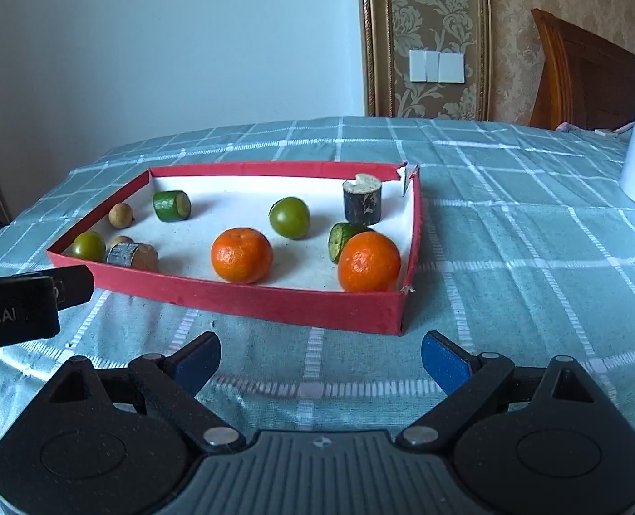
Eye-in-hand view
Which has the lower depth value, the spot at [286, 337] or the spot at [193, 200]?
the spot at [286, 337]

Which has the lower depth value, the spot at [304, 18] or the spot at [249, 288]?
the spot at [249, 288]

How far away does the spot at [390, 258] sit from the point where this was shot in centimetres? No need to be exact.
20 cm

Camera distance of the spot at [519, 320] in centimetres? No need to be exact.
19 cm

How far off is the spot at [322, 357] from whoever took this picture in centimetres? No need to be exact.
19 cm

I'd like to know the distance between the spot at [286, 337] and the spot at [304, 18]. Give it in centimetres. No need to be exact.
86 cm

Not the pixel distance, the real one: how far is the spot at [322, 357] from the spot at [193, 200] in centimetres? No need to be exact.
26 cm

